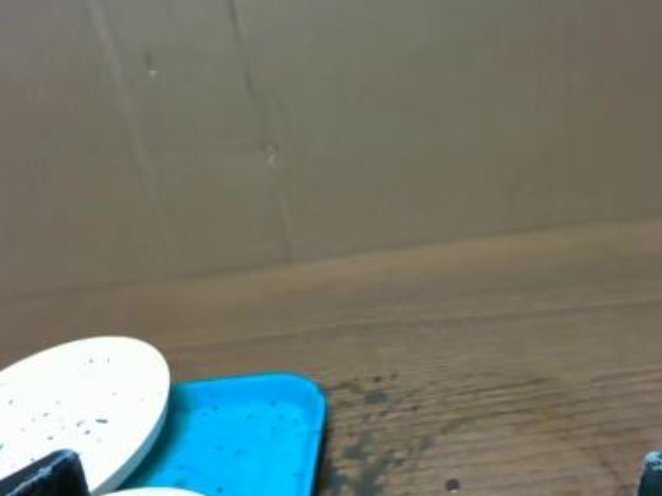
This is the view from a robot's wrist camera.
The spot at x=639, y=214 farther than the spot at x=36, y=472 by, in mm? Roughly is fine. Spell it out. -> Four hundred ninety-four millimetres.
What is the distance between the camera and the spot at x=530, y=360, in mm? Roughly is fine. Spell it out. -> Four hundred one millimetres.
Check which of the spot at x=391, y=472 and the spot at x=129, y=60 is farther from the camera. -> The spot at x=129, y=60.
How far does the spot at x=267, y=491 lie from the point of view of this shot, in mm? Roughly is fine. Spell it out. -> Three hundred thirty-four millimetres.
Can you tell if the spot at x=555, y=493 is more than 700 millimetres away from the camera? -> Nope.
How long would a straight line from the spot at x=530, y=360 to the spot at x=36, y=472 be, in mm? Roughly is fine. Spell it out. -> Three hundred seventy-one millimetres.
